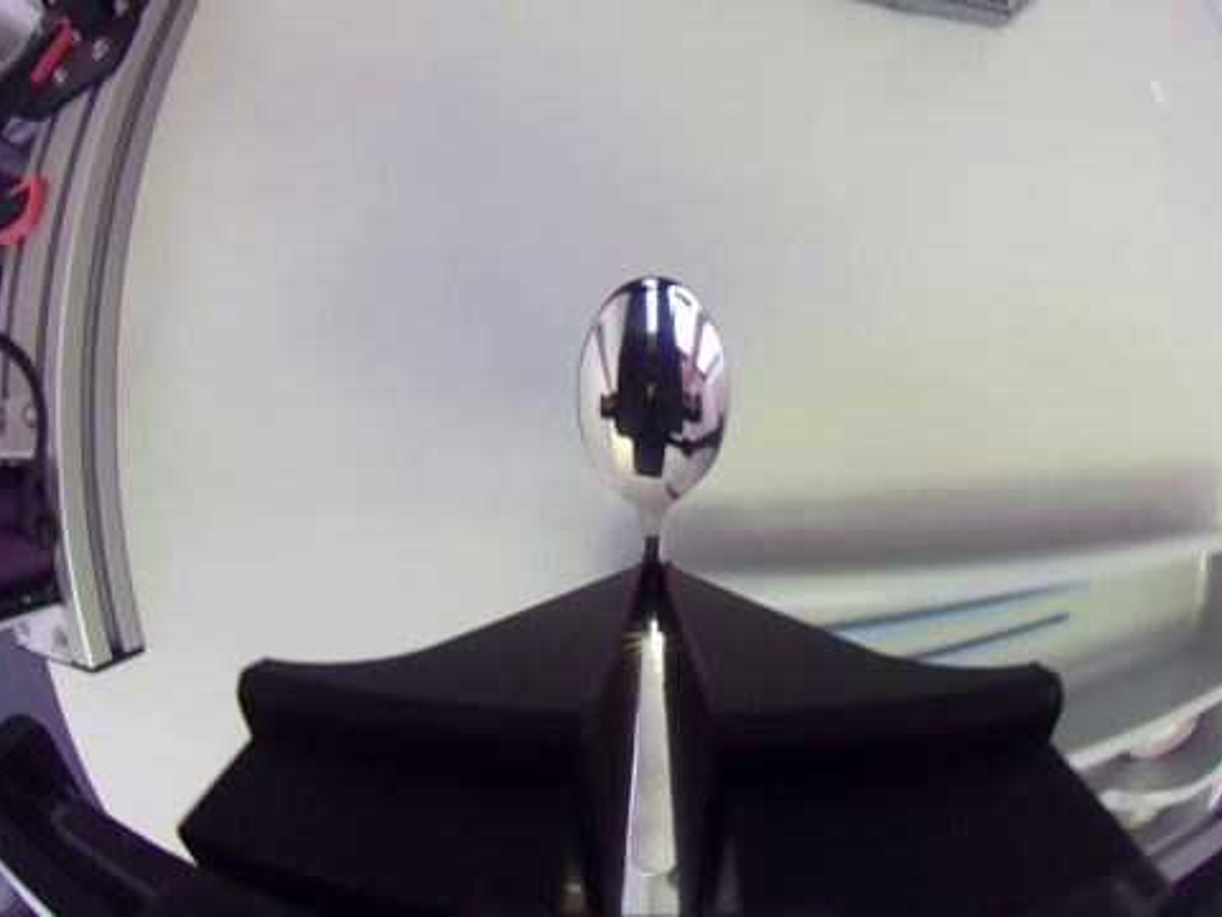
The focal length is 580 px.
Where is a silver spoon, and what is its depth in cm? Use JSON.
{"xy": [650, 355], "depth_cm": 10.0}
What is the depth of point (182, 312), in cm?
18.1
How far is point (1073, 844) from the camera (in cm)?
2.6
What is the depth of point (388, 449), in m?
0.189
